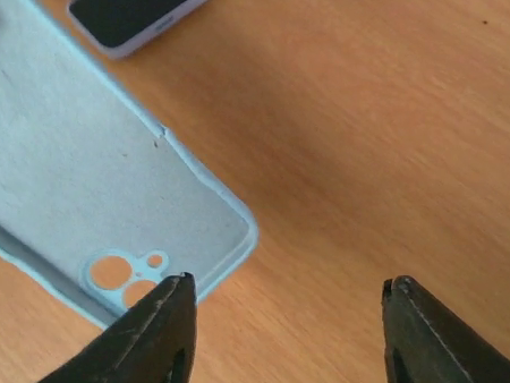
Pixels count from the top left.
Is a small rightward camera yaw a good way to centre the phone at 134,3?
no
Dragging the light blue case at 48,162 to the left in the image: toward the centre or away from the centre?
away from the centre
